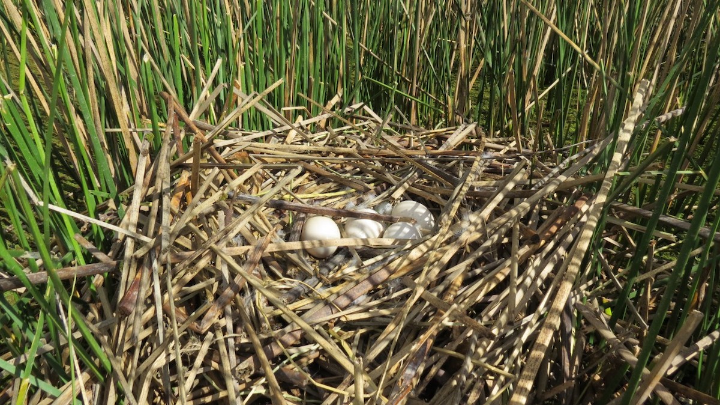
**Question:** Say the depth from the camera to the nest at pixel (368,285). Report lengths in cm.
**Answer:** ~141.3 centimeters.

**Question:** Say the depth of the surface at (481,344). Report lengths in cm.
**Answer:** ~130.7 centimeters.

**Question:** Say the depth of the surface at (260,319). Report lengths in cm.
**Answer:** ~137.5 centimeters.

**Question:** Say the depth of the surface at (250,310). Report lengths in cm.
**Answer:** ~138.0 centimeters.

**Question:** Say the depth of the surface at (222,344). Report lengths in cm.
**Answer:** ~132.7 centimeters.

